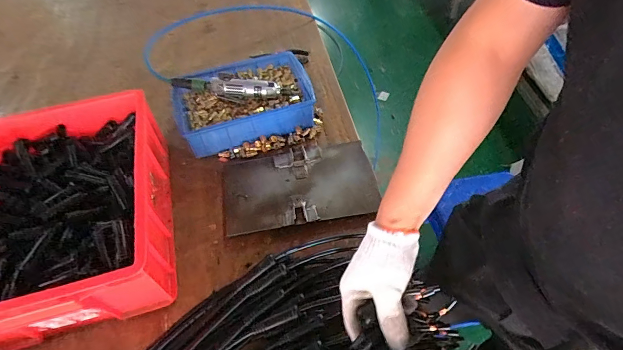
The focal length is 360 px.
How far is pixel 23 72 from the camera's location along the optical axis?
3.358ft

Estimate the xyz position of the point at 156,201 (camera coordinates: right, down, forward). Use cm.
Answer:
(-28.7, 4.9, 66.5)

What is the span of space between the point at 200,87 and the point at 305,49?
1.108 feet

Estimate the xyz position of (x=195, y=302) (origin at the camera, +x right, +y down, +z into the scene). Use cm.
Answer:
(-19.0, 21.0, 59.1)

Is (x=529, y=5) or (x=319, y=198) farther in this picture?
(x=319, y=198)

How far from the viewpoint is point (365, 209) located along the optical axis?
0.670 metres

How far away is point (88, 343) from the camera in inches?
21.48

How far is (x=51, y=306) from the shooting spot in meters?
0.460

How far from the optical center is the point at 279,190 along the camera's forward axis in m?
0.702

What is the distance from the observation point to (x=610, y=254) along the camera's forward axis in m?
0.284

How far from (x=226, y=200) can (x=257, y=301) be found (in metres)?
0.224

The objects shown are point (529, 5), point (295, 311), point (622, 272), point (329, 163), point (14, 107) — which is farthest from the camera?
point (14, 107)

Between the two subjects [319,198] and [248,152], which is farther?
[248,152]

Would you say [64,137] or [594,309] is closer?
[594,309]

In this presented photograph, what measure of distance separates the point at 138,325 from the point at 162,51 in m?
0.762

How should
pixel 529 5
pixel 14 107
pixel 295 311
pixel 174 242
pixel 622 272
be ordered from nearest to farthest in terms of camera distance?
pixel 622 272, pixel 529 5, pixel 295 311, pixel 174 242, pixel 14 107

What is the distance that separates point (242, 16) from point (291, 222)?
2.412ft

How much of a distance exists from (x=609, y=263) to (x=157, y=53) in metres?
1.079

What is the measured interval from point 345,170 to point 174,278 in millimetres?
372

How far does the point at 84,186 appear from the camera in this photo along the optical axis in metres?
0.648

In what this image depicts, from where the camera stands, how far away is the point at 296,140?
794mm

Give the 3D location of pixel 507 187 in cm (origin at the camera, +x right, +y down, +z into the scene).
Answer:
(30.2, 1.9, 55.4)

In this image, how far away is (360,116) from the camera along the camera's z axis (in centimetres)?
186.6
